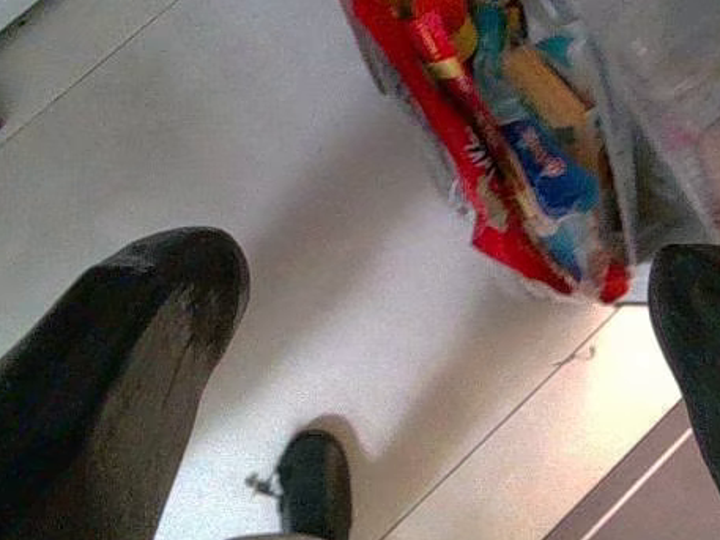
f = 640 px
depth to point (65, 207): 0.687 metres
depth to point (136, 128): 0.687 metres
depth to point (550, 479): 0.675 metres
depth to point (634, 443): 0.665 metres
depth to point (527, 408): 0.676 metres
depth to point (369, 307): 0.679 metres
